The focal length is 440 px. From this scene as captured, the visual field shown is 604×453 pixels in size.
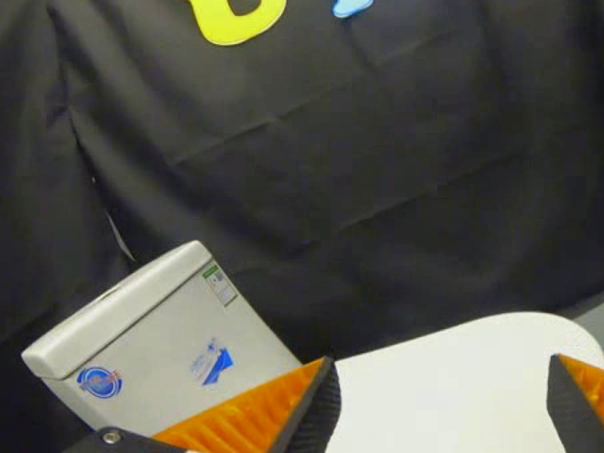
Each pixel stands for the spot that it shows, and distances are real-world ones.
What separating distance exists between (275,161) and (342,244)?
0.31 m

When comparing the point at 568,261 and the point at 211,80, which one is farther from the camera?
the point at 211,80

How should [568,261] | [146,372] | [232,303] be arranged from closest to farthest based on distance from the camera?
[146,372]
[232,303]
[568,261]

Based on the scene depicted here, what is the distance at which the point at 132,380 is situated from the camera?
43.1cm

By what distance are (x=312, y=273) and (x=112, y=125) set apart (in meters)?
0.82

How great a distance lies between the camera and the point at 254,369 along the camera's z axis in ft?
1.88

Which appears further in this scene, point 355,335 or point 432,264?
point 355,335

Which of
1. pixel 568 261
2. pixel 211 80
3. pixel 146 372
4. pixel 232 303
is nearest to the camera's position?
pixel 146 372

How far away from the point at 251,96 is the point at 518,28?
2.440 feet

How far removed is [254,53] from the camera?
3.761 ft

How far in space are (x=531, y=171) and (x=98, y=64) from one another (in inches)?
54.56

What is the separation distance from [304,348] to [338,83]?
885 millimetres

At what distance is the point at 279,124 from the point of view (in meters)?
1.15

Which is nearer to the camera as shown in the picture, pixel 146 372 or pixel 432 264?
pixel 146 372

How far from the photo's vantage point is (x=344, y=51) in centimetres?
105.7

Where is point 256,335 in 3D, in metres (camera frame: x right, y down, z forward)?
(-0.073, 0.178, 0.618)

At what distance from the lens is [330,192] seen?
3.774 ft

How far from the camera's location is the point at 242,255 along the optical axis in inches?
50.01

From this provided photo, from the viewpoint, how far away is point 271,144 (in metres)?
1.17

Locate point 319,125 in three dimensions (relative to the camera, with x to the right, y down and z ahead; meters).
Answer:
(0.038, -0.298, 1.117)

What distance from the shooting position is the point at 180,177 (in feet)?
4.12

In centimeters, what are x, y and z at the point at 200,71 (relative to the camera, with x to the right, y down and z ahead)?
(-32.6, -49.8, 119.9)

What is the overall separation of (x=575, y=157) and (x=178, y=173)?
1102 millimetres
